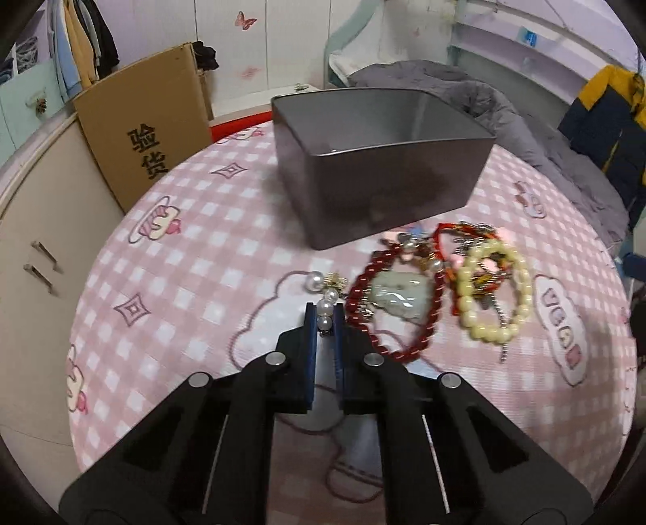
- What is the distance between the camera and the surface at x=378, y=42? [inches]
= 49.0
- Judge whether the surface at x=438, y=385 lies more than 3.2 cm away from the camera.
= Yes.
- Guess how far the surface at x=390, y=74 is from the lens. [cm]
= 111.7
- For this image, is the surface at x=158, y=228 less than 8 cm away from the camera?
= No.
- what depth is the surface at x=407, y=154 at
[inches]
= 4.7
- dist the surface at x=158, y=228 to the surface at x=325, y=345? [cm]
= 15.4
